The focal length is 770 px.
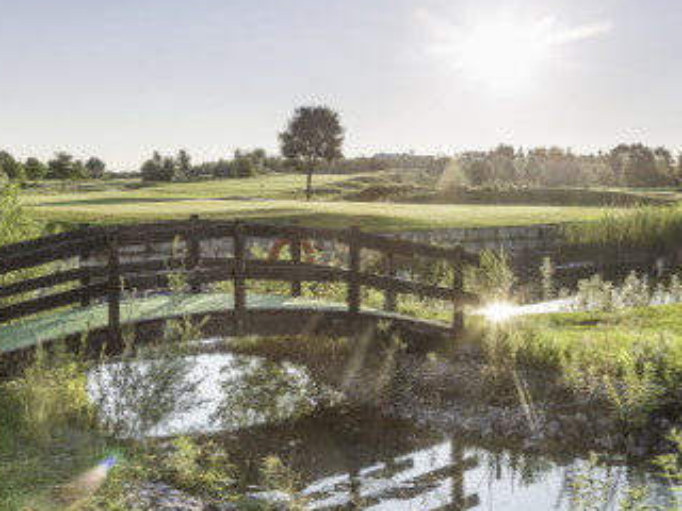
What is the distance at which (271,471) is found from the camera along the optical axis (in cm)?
950

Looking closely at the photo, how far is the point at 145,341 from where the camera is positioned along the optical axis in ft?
38.5

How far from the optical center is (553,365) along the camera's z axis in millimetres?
12327

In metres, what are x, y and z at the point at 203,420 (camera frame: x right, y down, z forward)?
(-2.12, 2.54, 11.71)

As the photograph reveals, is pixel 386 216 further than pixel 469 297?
Yes

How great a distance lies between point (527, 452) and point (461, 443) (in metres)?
0.96

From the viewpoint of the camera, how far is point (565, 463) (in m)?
10.4

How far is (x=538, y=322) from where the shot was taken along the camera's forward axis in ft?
50.5

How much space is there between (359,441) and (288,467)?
196cm

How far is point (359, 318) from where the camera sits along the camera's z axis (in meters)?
13.4

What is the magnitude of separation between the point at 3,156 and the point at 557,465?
2954 inches

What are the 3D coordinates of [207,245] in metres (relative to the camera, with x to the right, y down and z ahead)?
(-4.95, -0.34, 28.27)

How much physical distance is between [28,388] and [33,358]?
112cm

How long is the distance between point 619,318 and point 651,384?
9.21 feet

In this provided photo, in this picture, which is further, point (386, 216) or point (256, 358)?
point (386, 216)

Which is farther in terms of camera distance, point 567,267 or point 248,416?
point 567,267

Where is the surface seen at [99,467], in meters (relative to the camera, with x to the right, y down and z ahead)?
(-2.56, 2.24, 8.01)

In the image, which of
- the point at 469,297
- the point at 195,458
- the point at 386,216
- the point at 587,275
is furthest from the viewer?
the point at 386,216

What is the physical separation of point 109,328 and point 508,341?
6467 mm

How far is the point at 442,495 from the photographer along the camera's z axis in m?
9.39

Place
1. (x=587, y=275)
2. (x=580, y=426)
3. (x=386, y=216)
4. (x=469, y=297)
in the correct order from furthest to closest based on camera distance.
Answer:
1. (x=386, y=216)
2. (x=587, y=275)
3. (x=469, y=297)
4. (x=580, y=426)

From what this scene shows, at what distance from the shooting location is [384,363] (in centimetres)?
1357

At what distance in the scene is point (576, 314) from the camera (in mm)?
16697
